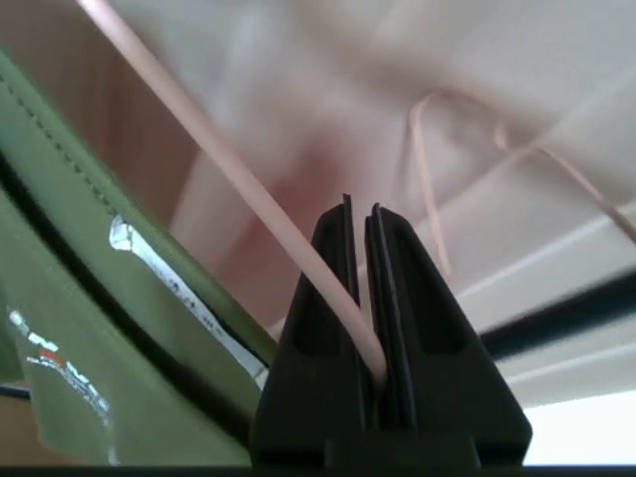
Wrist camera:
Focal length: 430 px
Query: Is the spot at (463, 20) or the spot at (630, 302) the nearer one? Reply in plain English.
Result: The spot at (630, 302) is nearer.
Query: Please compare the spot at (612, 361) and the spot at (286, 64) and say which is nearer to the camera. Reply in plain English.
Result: Should be the spot at (286, 64).
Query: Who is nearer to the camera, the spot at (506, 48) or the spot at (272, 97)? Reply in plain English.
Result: The spot at (506, 48) is closer.
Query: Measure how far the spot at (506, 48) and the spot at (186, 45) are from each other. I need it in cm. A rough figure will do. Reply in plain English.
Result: They're about 25 cm apart.
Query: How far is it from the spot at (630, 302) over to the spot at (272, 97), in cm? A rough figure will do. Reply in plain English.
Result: I get 31 cm.
